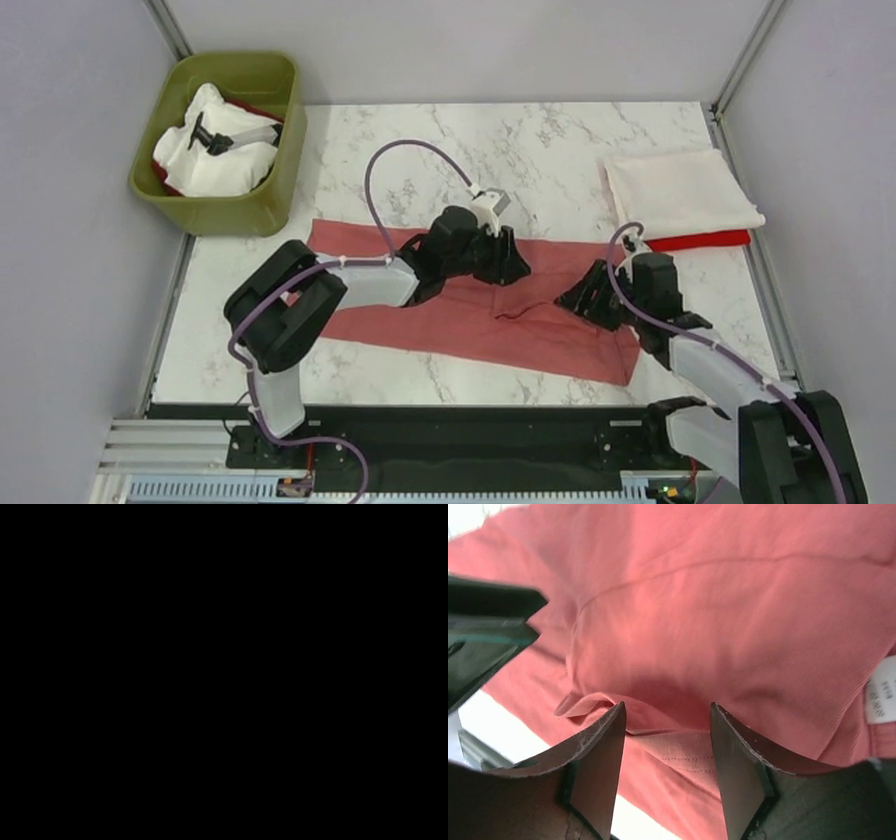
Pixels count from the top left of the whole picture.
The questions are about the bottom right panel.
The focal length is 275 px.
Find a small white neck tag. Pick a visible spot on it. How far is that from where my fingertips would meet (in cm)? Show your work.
Where the fingertips would meet: pixel (667, 710), depth ≈ 14.9 cm
Small white neck tag: pixel (882, 689), depth ≈ 11.0 cm
Ahead = object depth - fingertip depth = 11.0 - 14.9 = -3.9 cm
Right of the fingertips ≈ 8.8 cm
Down from the fingertips ≈ -1.4 cm
Straight-line distance = √(ahead² + right² + down²) = √((-3.9)² + 8.8² + (-1.4)²) = 9.7 cm
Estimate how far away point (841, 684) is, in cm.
11.9
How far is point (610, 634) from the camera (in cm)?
22.3
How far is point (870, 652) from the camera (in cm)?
11.3
